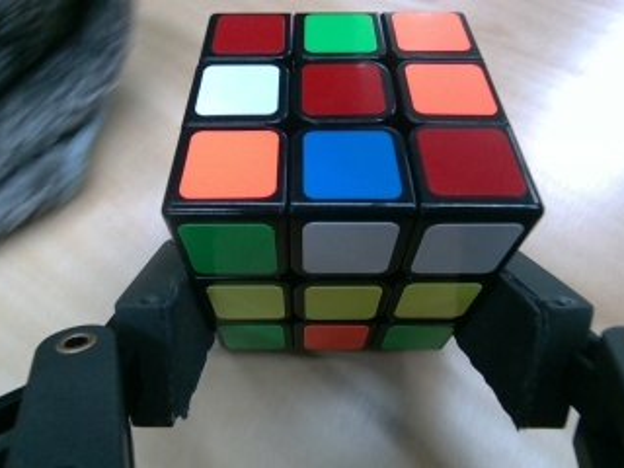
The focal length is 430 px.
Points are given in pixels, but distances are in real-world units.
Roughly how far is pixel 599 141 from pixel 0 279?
0.718ft

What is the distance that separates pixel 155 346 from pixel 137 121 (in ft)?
0.429

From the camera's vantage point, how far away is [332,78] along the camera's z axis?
77 mm

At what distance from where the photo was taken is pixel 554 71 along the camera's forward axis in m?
0.180

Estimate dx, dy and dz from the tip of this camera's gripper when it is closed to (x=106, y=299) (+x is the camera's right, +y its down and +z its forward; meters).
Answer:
(-0.072, 0.015, 0.022)

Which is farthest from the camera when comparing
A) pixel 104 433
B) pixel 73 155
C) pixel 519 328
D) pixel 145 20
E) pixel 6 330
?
pixel 145 20

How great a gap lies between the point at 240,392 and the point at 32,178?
0.355 ft

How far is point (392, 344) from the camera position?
107 mm

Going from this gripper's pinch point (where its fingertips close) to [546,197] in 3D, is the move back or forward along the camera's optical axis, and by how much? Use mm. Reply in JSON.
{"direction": "forward", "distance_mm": 33}

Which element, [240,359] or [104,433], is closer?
[104,433]

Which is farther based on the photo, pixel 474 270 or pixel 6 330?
pixel 6 330

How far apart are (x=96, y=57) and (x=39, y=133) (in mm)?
40

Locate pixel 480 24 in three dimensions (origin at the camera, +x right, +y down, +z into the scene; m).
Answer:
(0.077, -0.096, 0.195)

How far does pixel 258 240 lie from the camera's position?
6.7 cm

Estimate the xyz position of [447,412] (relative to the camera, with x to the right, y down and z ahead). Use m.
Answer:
(0.034, 0.045, 0.108)

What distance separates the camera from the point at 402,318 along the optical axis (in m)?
0.086

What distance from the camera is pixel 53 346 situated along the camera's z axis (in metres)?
0.062

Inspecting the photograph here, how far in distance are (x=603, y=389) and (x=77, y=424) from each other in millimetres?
72

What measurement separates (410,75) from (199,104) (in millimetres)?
38

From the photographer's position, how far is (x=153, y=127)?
0.560 feet

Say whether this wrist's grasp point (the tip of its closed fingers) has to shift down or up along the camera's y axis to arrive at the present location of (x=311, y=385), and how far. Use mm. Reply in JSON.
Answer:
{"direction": "down", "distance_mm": 33}

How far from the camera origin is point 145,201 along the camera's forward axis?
0.153 metres

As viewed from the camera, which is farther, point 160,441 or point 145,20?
point 145,20

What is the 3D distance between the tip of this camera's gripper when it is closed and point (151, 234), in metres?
0.070

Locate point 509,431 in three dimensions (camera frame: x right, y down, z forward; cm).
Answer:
(4.9, 5.0, 10.7)

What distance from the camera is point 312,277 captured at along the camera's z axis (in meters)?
0.075

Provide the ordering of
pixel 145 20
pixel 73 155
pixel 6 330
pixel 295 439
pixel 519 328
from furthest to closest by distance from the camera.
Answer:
1. pixel 145 20
2. pixel 73 155
3. pixel 6 330
4. pixel 295 439
5. pixel 519 328
